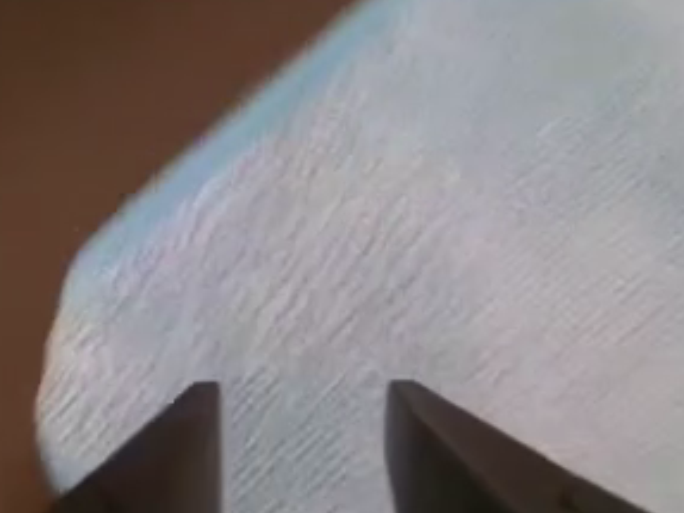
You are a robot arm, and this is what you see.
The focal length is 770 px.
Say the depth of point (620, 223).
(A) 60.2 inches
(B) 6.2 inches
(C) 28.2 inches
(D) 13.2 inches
(B) 6.2 inches
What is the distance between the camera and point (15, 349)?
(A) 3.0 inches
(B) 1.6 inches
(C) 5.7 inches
(C) 5.7 inches
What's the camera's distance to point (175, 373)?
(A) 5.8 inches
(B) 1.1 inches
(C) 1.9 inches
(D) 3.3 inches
(A) 5.8 inches
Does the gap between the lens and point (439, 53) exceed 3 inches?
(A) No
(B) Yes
(B) Yes
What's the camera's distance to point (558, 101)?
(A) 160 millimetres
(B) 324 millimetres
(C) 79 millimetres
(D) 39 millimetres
(A) 160 millimetres
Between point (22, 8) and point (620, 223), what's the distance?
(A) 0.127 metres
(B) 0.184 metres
(A) 0.127 metres
